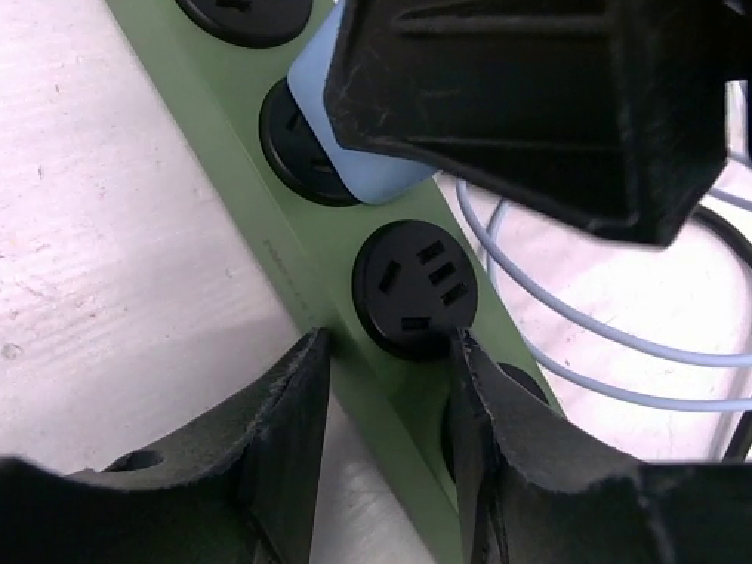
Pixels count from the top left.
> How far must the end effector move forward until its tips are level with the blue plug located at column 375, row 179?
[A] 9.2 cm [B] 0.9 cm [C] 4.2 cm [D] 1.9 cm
[D]
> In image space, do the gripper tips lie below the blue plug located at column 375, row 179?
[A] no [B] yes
[B]
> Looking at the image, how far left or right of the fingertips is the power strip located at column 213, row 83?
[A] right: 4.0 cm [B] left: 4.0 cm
[B]
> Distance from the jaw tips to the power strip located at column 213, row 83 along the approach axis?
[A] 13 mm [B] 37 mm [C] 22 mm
[B]
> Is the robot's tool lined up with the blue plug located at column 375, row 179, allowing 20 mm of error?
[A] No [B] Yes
[A]
